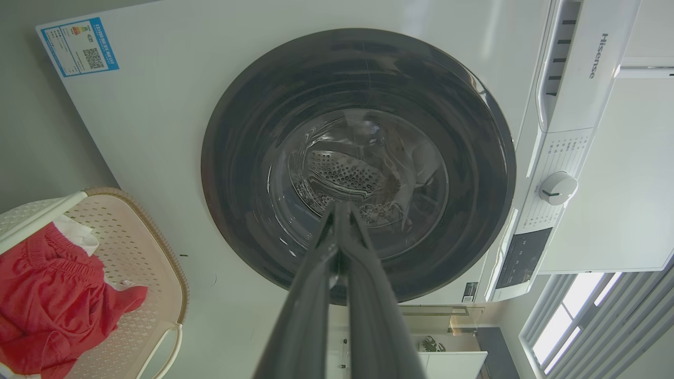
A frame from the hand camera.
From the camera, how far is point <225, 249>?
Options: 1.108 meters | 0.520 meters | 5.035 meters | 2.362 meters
0.520 meters
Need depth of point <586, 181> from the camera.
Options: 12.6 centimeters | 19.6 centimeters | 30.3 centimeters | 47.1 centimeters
47.1 centimeters
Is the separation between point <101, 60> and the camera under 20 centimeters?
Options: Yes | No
No
